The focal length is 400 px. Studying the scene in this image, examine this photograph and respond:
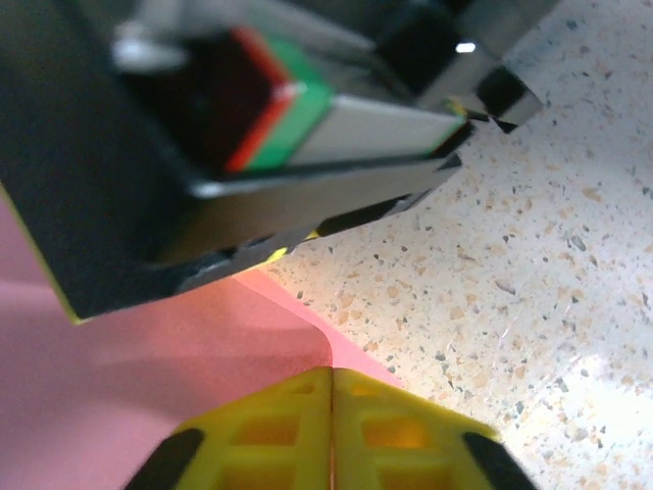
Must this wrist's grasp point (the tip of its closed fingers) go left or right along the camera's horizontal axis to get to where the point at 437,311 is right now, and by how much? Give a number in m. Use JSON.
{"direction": "right", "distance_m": 0.030}

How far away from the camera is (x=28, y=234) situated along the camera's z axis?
0.071 m

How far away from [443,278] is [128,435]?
0.097 metres

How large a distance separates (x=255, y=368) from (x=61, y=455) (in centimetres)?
5.7

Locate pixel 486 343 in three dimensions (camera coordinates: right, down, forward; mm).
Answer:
(45, 28, 111)

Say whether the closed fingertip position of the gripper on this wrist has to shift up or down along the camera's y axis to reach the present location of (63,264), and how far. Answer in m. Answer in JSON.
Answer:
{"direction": "up", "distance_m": 0.031}

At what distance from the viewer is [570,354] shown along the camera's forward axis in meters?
0.110

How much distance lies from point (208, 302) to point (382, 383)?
2.22 inches

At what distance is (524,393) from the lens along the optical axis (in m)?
0.108

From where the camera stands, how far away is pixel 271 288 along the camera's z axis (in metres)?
0.115

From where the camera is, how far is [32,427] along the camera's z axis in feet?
0.350

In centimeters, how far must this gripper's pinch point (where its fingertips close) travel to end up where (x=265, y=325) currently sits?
2.8

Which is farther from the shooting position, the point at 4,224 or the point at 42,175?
the point at 4,224

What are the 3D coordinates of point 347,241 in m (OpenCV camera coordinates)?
(0.006, -0.001, 0.118)

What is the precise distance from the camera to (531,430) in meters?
0.106

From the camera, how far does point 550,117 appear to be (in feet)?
0.416

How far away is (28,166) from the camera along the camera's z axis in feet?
0.207

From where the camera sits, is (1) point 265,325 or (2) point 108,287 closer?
(2) point 108,287

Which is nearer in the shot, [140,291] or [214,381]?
[140,291]

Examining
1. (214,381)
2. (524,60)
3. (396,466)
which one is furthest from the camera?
(524,60)

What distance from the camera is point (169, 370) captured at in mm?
109

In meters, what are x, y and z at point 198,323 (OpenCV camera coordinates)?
(-0.036, 0.022, 0.111)

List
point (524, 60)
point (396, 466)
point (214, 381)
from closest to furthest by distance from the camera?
point (396, 466)
point (214, 381)
point (524, 60)

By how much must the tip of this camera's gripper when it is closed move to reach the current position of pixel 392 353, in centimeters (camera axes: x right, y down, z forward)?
(1.7, -0.4, 1.8)

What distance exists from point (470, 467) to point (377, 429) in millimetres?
20

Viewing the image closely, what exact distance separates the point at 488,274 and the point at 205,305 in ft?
0.269

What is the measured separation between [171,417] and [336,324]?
2.00 inches
